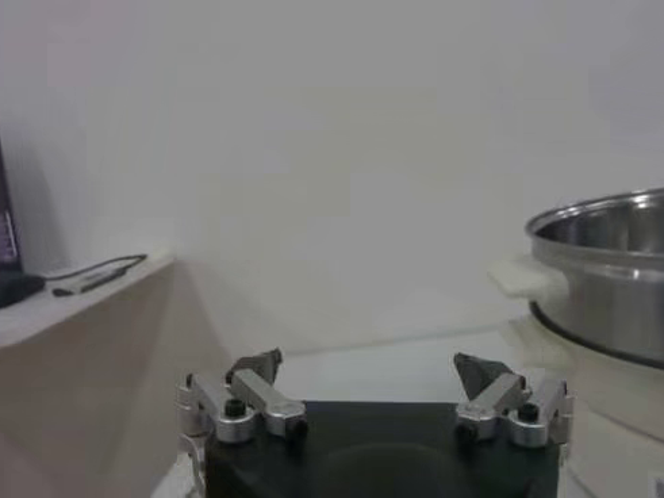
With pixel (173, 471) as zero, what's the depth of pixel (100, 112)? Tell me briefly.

210 mm farther.

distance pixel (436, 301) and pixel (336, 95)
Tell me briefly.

Best guess: 356 mm.

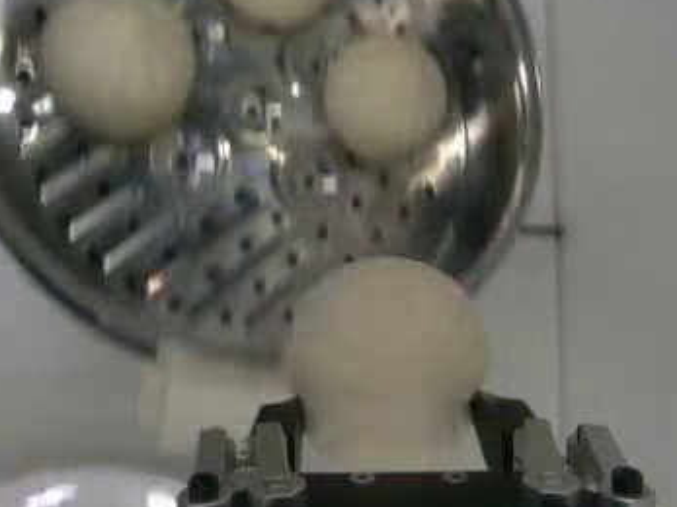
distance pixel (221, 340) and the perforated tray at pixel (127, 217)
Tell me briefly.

Best guess: 80 mm.

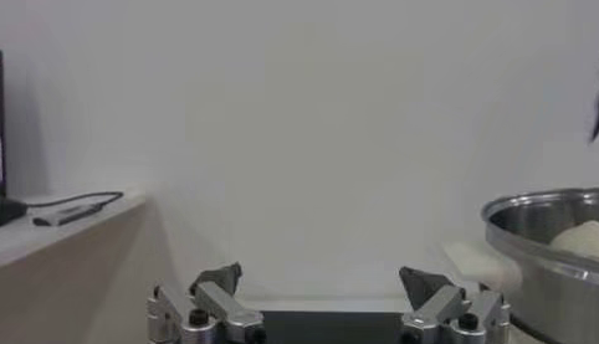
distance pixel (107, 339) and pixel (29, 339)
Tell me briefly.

Best guess: 164 mm.

